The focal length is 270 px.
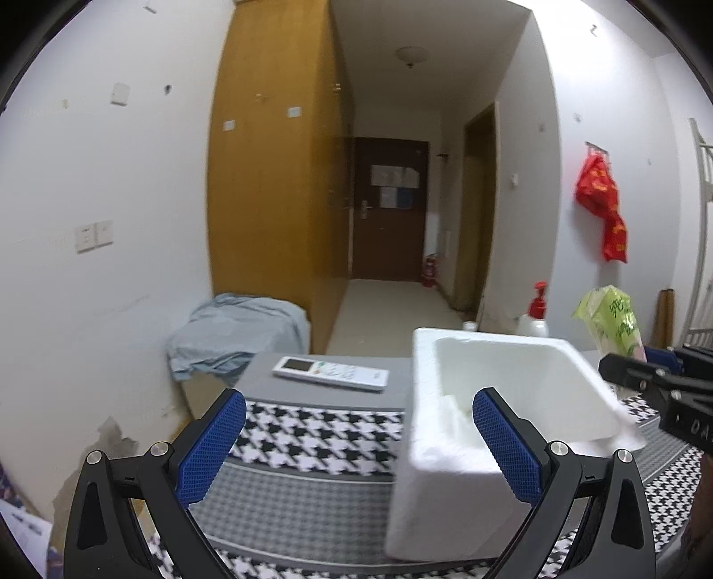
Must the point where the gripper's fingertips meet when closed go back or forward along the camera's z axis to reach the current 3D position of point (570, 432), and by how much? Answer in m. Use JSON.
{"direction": "forward", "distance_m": 0.045}

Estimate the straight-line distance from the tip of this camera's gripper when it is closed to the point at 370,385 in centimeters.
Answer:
30.7

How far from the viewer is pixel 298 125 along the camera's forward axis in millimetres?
1089

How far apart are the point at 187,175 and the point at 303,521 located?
1.41 m

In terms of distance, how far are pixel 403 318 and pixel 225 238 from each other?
1.86 meters

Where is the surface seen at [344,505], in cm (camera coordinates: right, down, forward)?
(-1.4, 20.4, 23.4)

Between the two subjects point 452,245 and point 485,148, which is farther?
point 452,245

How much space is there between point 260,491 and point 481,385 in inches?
10.48

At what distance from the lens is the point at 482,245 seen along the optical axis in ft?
7.63

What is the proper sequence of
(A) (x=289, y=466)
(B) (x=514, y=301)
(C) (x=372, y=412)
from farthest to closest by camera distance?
(B) (x=514, y=301), (C) (x=372, y=412), (A) (x=289, y=466)

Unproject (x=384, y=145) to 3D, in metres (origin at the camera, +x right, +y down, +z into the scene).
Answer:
(0.362, -2.262, 3.282)

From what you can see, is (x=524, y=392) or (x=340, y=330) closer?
(x=524, y=392)

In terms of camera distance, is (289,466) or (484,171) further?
(484,171)

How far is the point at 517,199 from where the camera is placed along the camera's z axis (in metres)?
1.49

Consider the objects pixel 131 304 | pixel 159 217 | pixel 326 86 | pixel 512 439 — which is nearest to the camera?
pixel 512 439

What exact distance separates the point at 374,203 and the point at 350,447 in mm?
3663

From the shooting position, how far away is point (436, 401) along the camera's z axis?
0.17 metres

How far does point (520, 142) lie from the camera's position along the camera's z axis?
4.326 feet

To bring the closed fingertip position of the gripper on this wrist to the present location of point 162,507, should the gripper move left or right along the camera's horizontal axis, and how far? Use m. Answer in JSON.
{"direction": "left", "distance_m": 0.047}

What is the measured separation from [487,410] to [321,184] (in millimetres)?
1610

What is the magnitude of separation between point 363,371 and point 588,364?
0.34 m

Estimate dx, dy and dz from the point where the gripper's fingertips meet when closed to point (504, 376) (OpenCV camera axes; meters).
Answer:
(0.153, 0.034, 0.122)

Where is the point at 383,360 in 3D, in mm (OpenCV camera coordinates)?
(48, 96, 516)

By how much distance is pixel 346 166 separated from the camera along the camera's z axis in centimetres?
271.8

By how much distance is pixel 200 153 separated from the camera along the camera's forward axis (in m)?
1.07

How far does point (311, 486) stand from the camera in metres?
0.26

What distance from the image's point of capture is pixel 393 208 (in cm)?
358.9
